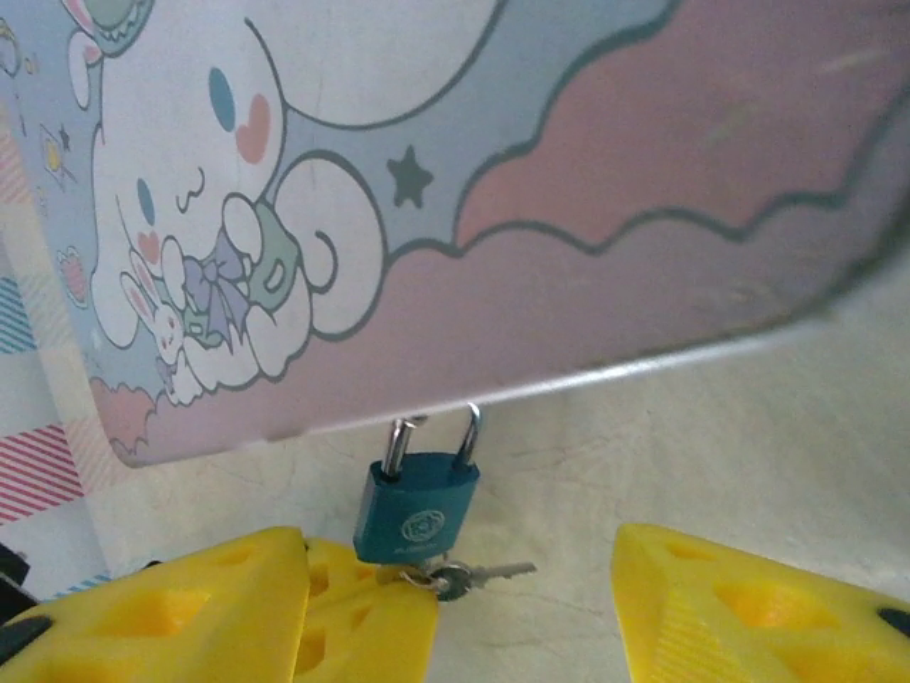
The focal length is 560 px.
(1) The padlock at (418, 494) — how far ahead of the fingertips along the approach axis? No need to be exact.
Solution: 1 inch
